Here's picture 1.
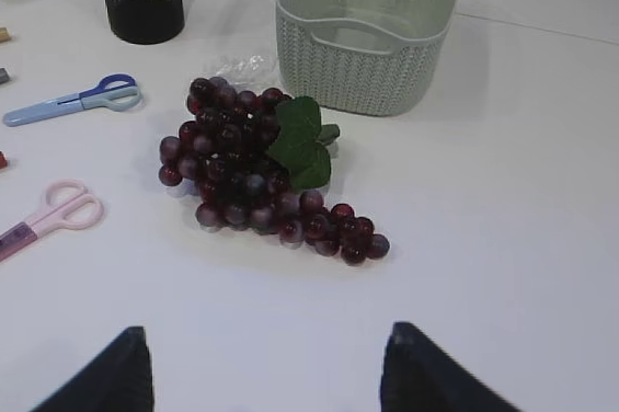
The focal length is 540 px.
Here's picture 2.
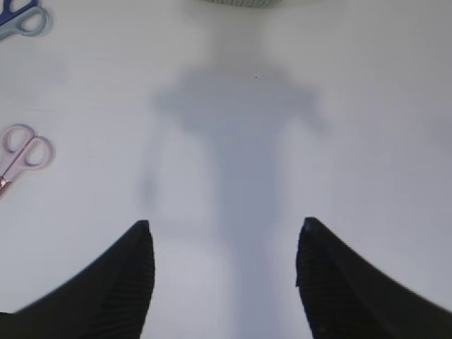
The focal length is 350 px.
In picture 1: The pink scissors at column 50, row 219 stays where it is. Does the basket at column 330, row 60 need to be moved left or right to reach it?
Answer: left
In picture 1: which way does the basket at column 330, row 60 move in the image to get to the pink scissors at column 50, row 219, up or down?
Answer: down
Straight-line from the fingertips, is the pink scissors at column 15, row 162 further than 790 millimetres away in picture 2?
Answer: no
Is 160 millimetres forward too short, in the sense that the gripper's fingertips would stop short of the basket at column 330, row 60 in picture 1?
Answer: yes
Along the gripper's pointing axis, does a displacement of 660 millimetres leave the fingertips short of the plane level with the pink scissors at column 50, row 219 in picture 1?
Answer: no
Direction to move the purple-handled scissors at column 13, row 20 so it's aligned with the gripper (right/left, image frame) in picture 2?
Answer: right
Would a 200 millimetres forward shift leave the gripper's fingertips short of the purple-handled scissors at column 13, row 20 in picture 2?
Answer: yes
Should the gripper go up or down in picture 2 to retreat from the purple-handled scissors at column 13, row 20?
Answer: down
